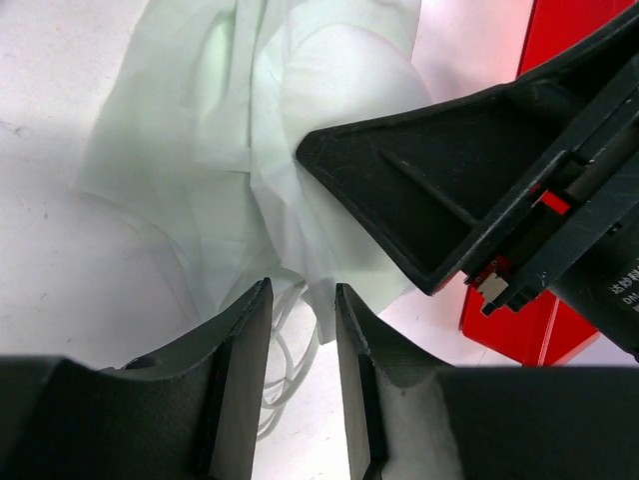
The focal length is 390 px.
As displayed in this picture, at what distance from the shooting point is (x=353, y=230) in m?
0.164

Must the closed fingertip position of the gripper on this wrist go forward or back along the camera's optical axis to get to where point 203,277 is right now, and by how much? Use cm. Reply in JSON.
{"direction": "forward", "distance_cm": 2.4}

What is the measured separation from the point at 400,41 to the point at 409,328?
21.0cm

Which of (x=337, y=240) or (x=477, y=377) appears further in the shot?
(x=337, y=240)

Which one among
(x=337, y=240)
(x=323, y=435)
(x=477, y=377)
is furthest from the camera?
(x=323, y=435)

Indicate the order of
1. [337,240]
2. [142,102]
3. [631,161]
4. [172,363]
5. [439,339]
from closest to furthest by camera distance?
[172,363] → [631,161] → [142,102] → [337,240] → [439,339]

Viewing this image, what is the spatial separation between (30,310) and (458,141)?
155 mm

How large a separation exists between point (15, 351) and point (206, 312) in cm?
7.1

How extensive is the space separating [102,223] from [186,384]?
0.105 meters

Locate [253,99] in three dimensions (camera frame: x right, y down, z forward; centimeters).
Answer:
(-2.5, -5.5, 15.1)

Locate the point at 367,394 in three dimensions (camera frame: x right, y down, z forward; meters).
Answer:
(0.009, 0.026, 0.067)

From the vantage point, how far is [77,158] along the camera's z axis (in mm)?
132

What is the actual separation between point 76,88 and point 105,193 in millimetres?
36

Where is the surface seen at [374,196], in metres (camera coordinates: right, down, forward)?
(0.020, -0.016, 0.137)

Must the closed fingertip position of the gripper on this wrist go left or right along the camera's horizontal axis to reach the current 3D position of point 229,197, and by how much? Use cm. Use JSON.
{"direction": "left", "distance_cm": 3.2}

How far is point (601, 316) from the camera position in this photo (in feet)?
0.454

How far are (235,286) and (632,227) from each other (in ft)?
0.499

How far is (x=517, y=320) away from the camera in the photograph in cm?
33.6

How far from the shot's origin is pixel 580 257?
13.4 centimetres

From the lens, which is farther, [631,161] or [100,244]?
[100,244]

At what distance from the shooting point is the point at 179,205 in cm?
15.9

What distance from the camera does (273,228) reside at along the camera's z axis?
15.9 cm

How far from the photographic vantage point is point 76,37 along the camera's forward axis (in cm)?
12.4

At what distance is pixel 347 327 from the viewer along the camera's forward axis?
107 millimetres

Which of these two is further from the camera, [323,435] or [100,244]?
[323,435]

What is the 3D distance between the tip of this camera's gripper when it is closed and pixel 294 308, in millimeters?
75

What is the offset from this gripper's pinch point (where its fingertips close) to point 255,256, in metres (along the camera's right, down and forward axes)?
(-0.022, -0.011, 0.027)
